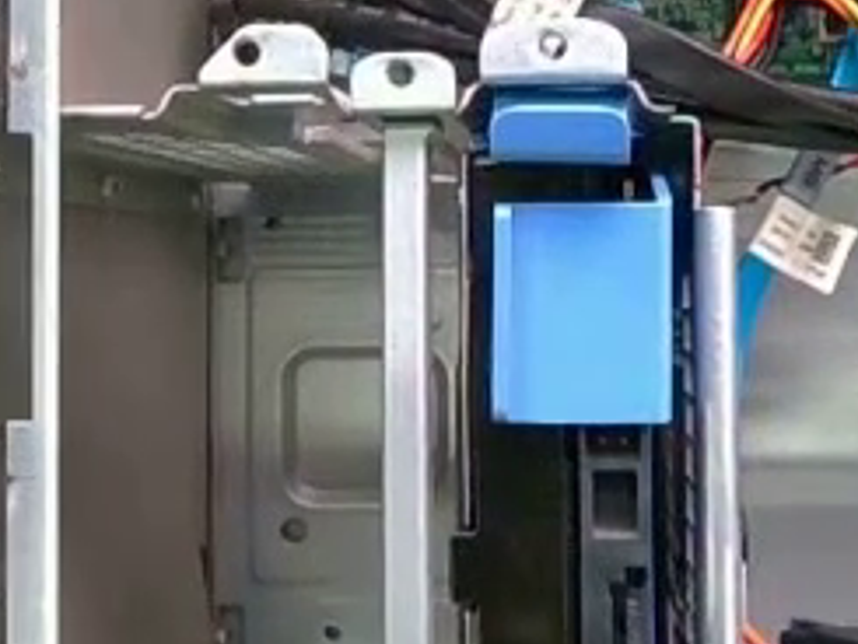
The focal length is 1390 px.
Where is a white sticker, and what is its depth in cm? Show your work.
Position in the image: (796, 239)
Opposite edges: (760, 223), (845, 264)
Apparent size = sqrt((845 - 760)^2 + (264 - 223)^2) = 94 px
Real size ≈ 1.8 cm
Depth = focal length * real size / apparent size = 1390 * 1.8 / 94 = 26.6 cm
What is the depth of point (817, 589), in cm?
31.7
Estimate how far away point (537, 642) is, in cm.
16.6
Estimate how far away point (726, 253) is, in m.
0.173
